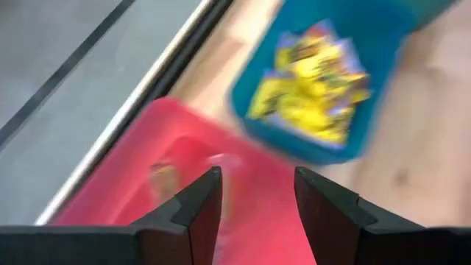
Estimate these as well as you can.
the teal plastic bin at (373, 21) height off gripper centerline, wrist view (metres) ... up: 0.084
the teal plastic bin at (373, 21) horizontal side vs hand ... right
the teal plastic bin at (373, 21) distance along gripper axis (metres) ... 0.196
